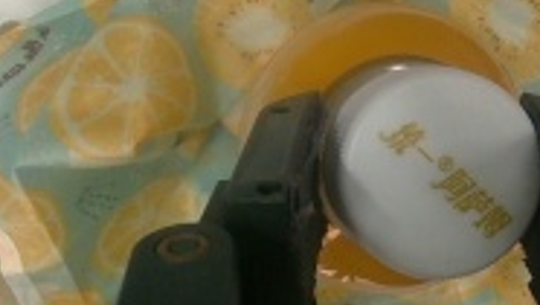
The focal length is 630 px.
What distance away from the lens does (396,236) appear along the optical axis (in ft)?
0.298

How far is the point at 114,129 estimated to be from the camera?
193 mm

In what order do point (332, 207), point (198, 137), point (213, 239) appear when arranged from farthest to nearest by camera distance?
point (198, 137) → point (332, 207) → point (213, 239)

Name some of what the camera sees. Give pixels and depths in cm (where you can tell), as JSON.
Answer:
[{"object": "fruit-print cloth", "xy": [103, 79], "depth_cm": 19.7}, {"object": "orange bottle", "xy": [381, 53]}]

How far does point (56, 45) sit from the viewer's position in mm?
223

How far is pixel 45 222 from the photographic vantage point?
0.721 ft

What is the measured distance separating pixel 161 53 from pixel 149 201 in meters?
0.082

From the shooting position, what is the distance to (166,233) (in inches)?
2.99

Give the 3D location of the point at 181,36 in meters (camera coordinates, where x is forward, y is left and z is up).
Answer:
(0.210, 0.028, 0.038)

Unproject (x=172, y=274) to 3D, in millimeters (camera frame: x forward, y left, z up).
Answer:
(69, 10, -13)

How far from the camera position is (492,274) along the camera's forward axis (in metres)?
0.213

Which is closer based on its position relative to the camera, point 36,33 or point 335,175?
point 335,175

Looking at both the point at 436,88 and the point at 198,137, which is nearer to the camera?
the point at 436,88

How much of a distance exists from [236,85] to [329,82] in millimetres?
100

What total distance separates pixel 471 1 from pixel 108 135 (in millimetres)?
133

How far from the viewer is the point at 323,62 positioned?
13.2 centimetres

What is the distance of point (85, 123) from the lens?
0.195m

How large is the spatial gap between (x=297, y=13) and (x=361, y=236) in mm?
144
